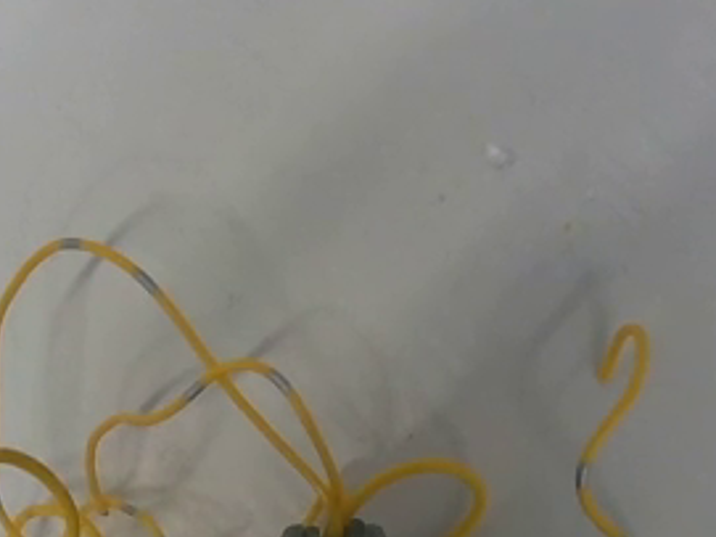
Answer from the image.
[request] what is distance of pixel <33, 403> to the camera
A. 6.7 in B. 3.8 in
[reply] A.
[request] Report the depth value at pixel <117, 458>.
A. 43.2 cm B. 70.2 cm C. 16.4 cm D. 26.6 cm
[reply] C.
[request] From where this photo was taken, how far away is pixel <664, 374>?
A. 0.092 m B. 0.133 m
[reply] B.
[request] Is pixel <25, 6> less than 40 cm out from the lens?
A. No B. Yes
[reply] B.
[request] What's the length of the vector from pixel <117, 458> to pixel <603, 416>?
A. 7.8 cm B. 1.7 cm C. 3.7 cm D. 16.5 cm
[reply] A.
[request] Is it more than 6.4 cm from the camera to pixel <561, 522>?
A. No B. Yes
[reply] B.
